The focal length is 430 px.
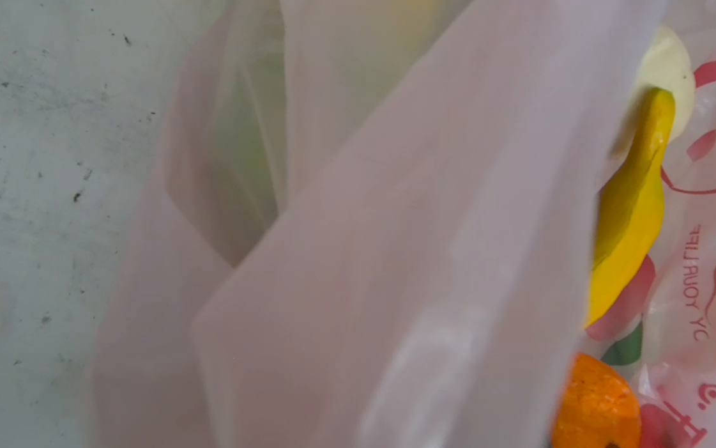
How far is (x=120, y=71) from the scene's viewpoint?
0.149 meters

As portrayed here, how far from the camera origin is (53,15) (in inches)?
5.59

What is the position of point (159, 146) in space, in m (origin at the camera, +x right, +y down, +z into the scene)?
(-0.071, -0.027, 0.151)

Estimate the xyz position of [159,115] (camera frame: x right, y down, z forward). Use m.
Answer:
(-0.073, -0.038, 0.153)

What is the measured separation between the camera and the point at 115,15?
15.0 cm

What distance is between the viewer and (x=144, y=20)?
0.506 ft

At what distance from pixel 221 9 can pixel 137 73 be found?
0.138 ft

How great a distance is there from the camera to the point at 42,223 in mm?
136

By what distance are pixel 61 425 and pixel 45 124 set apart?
8.8cm

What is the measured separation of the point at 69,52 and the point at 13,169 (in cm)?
4.1

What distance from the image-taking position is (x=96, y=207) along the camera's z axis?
0.468 ft

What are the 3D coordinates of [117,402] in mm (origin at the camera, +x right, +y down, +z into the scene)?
(-75, 51, 139)

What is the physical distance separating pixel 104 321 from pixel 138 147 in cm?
5.5

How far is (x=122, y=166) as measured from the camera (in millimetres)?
147

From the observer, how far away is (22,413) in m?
0.131

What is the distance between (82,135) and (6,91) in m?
0.026

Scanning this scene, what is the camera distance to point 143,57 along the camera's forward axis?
0.153m

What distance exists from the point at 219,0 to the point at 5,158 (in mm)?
93
